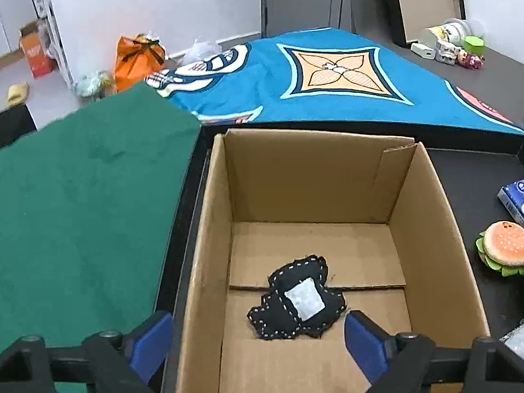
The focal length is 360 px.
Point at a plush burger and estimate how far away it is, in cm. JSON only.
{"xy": [505, 248], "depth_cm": 25.5}
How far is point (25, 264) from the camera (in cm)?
30.0
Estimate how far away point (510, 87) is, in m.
0.569
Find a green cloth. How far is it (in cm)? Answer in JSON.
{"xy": [23, 222], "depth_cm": 33.5}
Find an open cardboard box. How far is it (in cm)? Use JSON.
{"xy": [437, 218], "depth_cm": 21.2}
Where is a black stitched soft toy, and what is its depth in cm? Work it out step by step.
Position in the image: (296, 304)
Endpoints: (253, 325), (327, 288)
Size in pixels = sqrt((327 - 253)^2 + (325 - 288)^2) = 83 px
True size: about 5.8 cm
Distance from the camera = focal length * true size / size in pixels = 360 * 5.8 / 83 = 25.2 cm
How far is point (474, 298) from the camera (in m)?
0.160
